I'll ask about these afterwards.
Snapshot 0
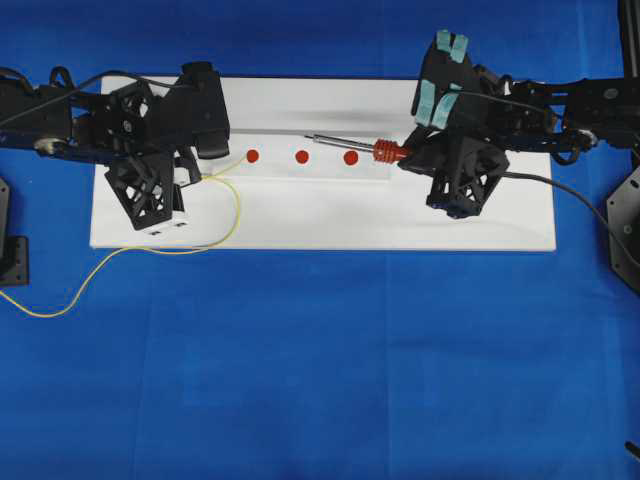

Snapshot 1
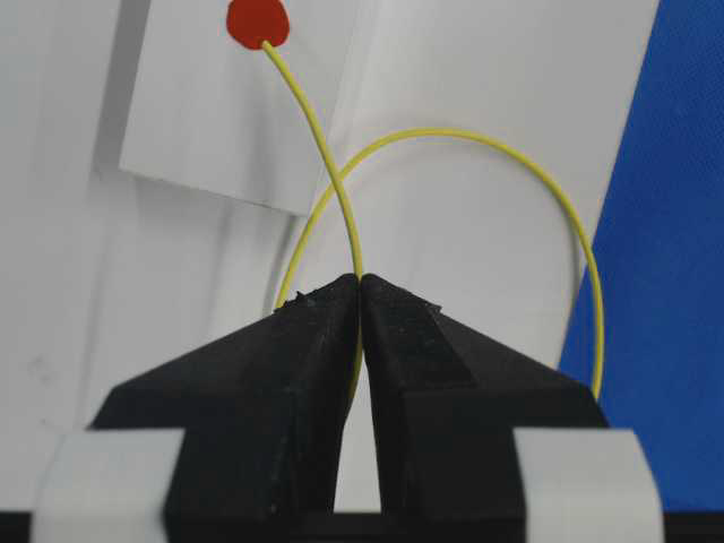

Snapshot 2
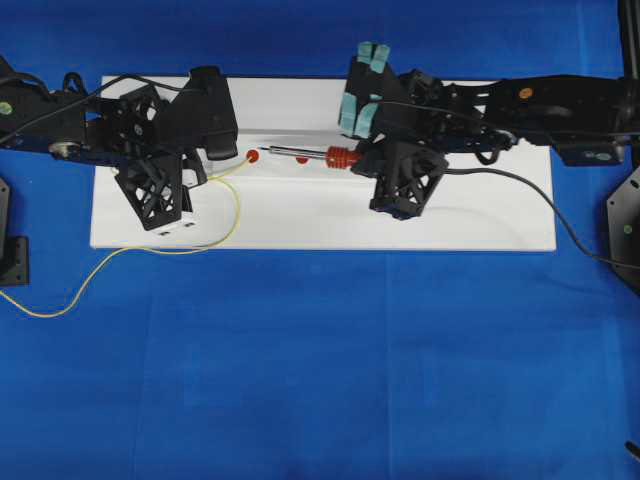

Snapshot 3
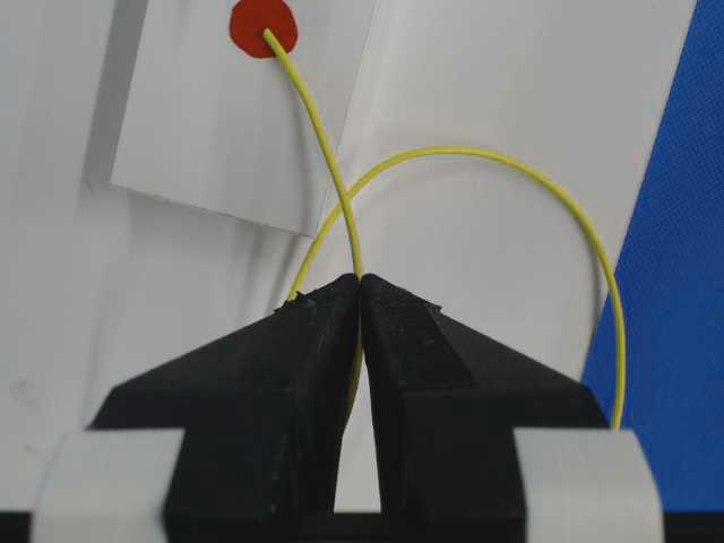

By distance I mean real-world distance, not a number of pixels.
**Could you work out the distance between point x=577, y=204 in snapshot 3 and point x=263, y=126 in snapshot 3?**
Estimated: 4.0 inches.

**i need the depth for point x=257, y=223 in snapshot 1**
Its depth is about 8.9 inches.

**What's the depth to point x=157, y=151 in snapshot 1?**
Approximately 7.9 inches.

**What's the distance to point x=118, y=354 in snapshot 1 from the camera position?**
Point x=118, y=354 in snapshot 1 sits about 9.0 inches away.

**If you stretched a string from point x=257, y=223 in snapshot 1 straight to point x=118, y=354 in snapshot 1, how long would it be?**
Around 2.4 inches, point to point.

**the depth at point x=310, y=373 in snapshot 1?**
It's about 3.4 inches away.

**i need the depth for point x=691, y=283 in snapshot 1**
Its depth is about 9.6 inches.

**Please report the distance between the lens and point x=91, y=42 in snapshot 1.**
8.5 inches, roughly.

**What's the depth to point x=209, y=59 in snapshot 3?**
Roughly 7.1 inches from the viewpoint.

